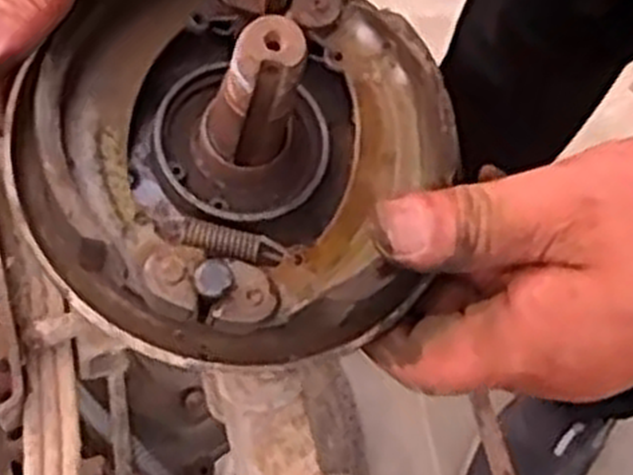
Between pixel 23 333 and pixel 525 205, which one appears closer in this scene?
pixel 525 205

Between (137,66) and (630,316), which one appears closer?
(630,316)

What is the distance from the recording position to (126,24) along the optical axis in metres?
0.296

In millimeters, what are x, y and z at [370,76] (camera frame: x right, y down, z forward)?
(17, -53, 313)

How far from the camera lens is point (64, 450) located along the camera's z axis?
309 millimetres

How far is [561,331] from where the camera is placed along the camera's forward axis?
0.264 m

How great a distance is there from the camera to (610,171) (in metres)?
0.264

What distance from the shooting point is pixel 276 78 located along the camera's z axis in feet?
0.821

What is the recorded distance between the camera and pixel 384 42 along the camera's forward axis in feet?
1.018

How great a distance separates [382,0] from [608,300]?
3.404 ft

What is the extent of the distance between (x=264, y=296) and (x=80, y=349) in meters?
0.085

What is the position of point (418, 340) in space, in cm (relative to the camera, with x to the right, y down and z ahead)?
(3.0, 3.0, 29.3)

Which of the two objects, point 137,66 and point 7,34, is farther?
point 137,66

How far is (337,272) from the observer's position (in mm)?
289

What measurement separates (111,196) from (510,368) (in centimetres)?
12.4

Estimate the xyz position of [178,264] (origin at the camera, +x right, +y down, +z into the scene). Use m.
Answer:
(-0.039, 0.007, 0.269)

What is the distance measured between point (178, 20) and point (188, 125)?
0.035 m

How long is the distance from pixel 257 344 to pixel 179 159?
0.063m

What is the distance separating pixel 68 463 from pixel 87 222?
9.2cm

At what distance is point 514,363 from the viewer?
0.275 metres

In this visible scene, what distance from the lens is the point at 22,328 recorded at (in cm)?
30.7
